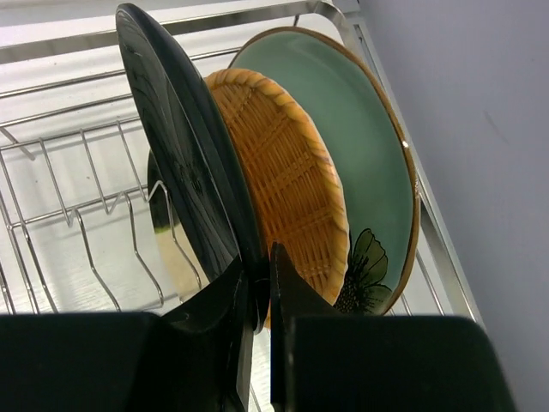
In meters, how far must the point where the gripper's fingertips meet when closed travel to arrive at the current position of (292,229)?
0.06

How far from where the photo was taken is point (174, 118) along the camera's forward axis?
13.7 cm

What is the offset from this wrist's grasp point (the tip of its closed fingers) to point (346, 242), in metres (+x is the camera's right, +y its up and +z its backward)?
(0.040, 0.002, -0.020)

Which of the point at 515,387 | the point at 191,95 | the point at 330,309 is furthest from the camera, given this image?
the point at 191,95

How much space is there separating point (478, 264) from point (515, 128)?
0.16 metres

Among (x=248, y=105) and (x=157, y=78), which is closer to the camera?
(x=157, y=78)

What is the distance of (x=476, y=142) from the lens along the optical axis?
0.36 m

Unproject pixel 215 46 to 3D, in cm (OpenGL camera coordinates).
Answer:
(-6.4, 17.2, -35.7)

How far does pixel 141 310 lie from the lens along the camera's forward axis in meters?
0.29

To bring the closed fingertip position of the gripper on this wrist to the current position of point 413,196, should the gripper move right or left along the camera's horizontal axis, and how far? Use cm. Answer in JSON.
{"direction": "right", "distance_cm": 6.7}

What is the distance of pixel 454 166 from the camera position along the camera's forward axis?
39.4cm

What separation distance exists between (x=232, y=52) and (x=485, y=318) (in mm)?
430

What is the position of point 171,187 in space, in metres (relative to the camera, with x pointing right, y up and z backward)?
(-0.064, 0.013, -0.207)

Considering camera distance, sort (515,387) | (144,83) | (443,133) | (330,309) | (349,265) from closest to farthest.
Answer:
(515,387)
(330,309)
(144,83)
(349,265)
(443,133)

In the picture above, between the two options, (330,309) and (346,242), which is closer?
(330,309)

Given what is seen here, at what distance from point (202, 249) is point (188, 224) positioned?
0.02 metres

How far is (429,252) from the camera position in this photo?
1.246 ft

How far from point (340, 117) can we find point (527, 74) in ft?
0.80

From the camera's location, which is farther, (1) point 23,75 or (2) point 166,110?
(1) point 23,75

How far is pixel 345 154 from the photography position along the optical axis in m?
0.17

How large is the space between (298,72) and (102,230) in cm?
21.9

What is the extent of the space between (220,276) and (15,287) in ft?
0.84

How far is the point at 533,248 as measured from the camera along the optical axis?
1.108 feet

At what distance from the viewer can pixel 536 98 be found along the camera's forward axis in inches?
11.66

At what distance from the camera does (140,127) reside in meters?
0.32

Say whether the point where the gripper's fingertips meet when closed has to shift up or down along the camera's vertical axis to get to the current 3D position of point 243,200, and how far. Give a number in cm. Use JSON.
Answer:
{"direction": "up", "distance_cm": 2.2}

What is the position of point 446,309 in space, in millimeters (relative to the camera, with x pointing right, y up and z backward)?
(188, -112, -372)
